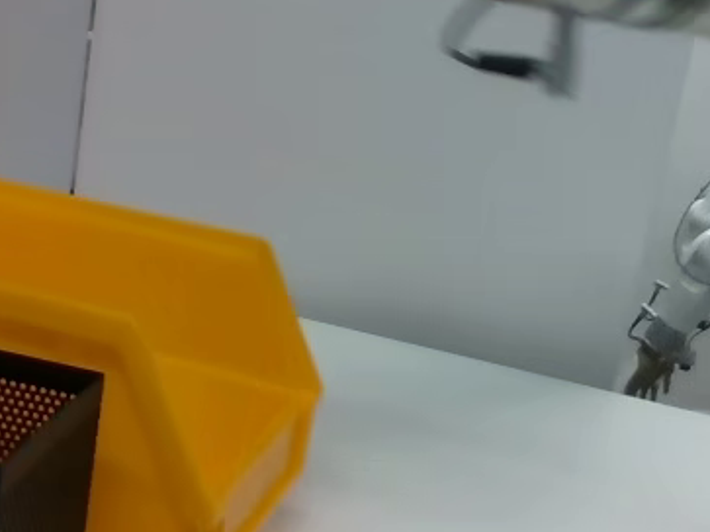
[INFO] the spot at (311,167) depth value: 82.2 centimetres.
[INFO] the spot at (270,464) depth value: 46.6 centimetres.
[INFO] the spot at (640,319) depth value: 206.2 centimetres.
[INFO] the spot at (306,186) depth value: 82.6 centimetres.
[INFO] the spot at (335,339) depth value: 78.5 centimetres.
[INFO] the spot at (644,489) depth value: 63.0 centimetres.
